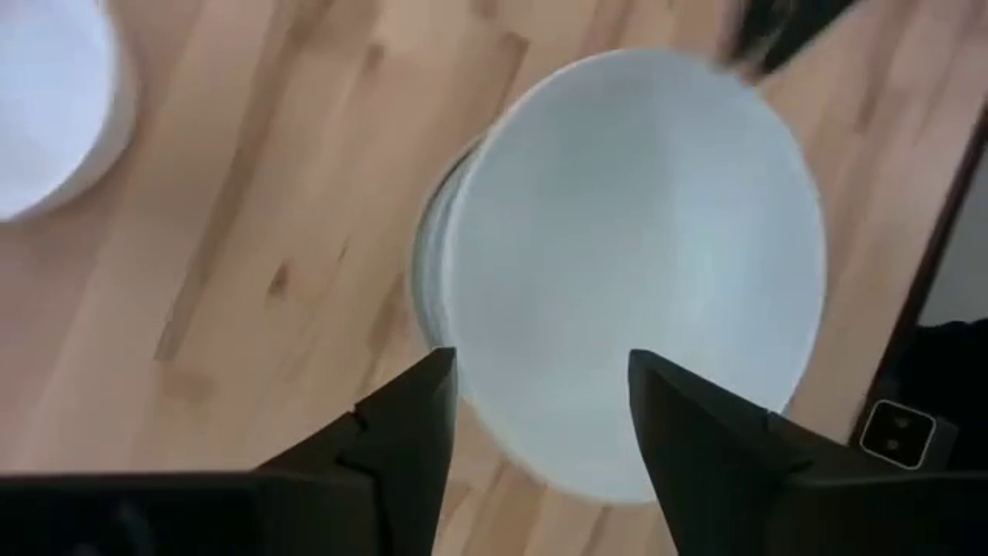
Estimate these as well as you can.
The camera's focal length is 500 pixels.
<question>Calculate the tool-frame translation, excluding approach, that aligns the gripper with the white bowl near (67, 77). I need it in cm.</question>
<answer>23.9 centimetres left, 6.9 centimetres up</answer>
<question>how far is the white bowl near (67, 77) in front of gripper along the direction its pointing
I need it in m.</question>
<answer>about 0.186 metres</answer>
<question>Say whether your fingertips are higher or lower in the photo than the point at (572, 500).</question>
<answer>higher</answer>
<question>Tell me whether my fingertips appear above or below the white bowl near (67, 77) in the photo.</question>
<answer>below</answer>
